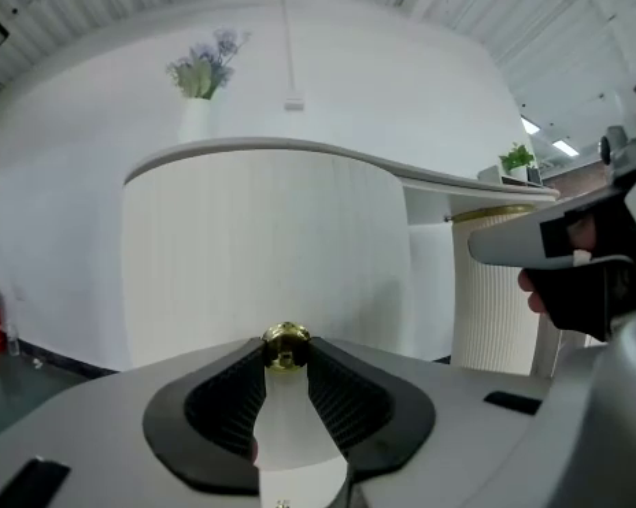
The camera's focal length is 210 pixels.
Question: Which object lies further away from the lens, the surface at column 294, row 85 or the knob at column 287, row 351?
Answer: The surface at column 294, row 85

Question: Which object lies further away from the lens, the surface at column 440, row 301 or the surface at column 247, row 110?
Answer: The surface at column 440, row 301

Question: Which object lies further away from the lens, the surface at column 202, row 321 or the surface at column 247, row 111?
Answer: The surface at column 247, row 111

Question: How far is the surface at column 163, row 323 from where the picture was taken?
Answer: 0.105 m

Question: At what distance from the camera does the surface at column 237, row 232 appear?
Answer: 0.107 m

